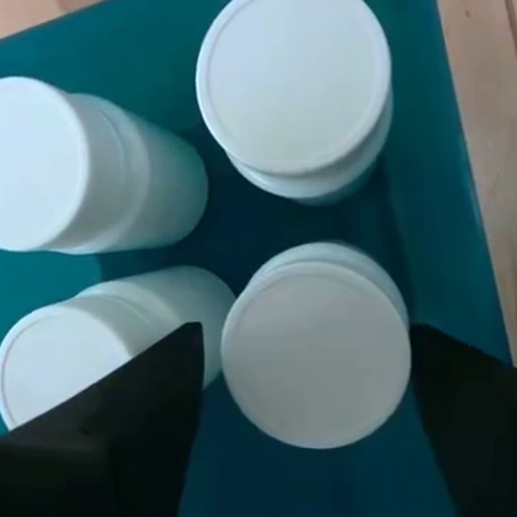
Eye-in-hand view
Fingers up or down in cam image for the cap	up
